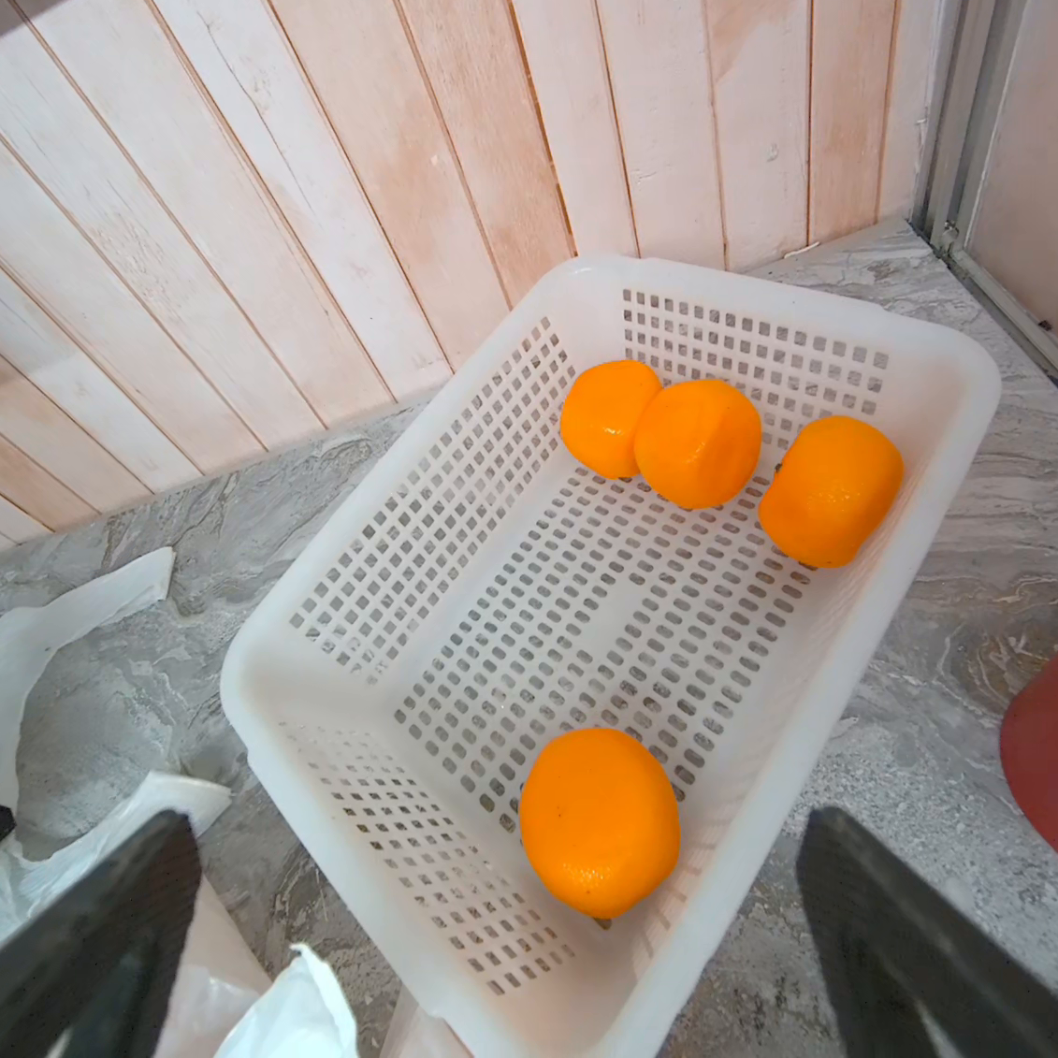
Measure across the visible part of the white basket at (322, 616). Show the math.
Real size ~ 35.7 cm
Edge pixels: (388, 961), (750, 277)
Apparent size = sqrt((750 - 388)**2 + (961 - 277)**2) = 774 px
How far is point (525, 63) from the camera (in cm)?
42.0
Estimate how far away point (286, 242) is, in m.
0.50
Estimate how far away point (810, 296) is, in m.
0.34
